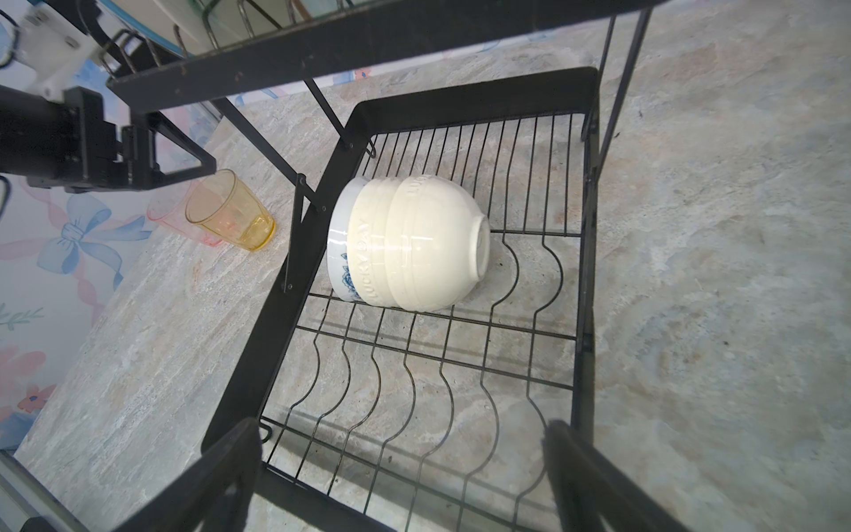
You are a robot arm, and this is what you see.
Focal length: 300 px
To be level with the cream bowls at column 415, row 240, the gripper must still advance 14.2 cm.
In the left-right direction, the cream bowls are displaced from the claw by 1.2 cm to the right.
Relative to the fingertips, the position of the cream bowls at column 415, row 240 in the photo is higher.
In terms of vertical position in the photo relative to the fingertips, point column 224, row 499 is further down.
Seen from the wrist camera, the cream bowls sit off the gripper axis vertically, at 0.5 cm up.
